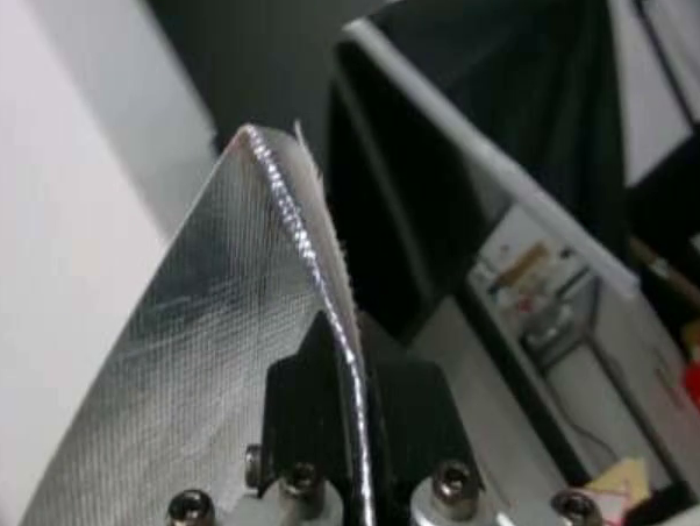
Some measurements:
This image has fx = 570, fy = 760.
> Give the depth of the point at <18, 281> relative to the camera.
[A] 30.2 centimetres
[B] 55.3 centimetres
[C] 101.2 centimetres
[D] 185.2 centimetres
[C]
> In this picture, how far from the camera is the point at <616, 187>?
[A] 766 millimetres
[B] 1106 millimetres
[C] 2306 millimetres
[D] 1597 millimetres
[B]
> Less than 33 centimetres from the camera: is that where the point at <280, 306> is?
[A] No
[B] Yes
[B]
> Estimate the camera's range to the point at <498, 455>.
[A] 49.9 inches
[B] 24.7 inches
[A]
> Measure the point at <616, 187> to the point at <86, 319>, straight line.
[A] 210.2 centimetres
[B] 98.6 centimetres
[B]
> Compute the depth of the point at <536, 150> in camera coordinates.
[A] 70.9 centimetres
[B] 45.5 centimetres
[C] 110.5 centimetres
[C]
